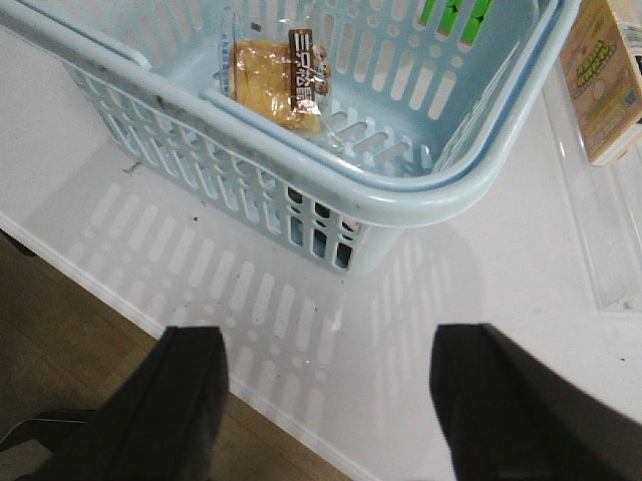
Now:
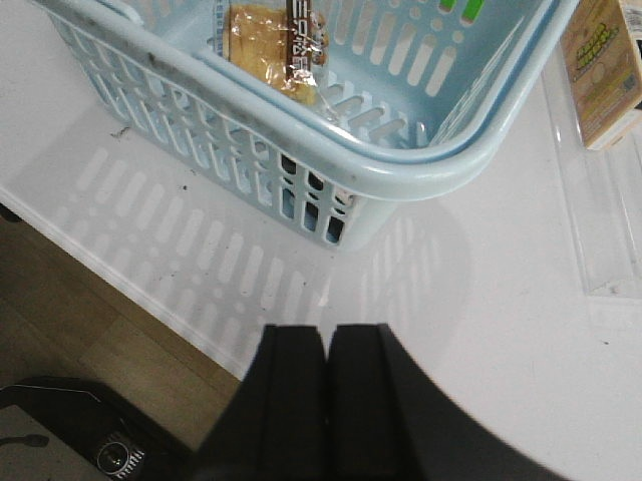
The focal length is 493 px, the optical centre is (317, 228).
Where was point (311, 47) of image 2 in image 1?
[314, 78]
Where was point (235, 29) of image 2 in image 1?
[240, 64]
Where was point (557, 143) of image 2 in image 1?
[561, 159]
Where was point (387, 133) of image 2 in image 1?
[392, 157]
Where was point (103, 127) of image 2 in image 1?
[115, 163]
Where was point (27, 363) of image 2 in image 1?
[45, 396]
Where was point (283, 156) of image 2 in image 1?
[289, 188]
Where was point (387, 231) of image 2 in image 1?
[396, 254]
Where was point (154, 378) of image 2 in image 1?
hidden
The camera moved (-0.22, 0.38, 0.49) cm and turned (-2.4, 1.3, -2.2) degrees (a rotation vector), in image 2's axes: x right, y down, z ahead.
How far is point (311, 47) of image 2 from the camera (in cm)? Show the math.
In image 1: (314, 78)
Lens distortion: small
With the camera's turn undone = (314, 78) rotated by (2.4, -1.3, 2.2) degrees = (309, 55)
Parallax in y = 55 - 47 = 8 px, too small to triangulate
Estimated depth ≈ 39.1 cm
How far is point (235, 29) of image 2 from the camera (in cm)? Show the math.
In image 1: (240, 64)
Lens distortion: small
With the camera's turn undone = (240, 64) rotated by (2.4, -1.3, 2.2) degrees = (234, 37)
Parallax in y = 37 - 29 = 8 px, too small to triangulate
Estimated depth ≈ 39.6 cm
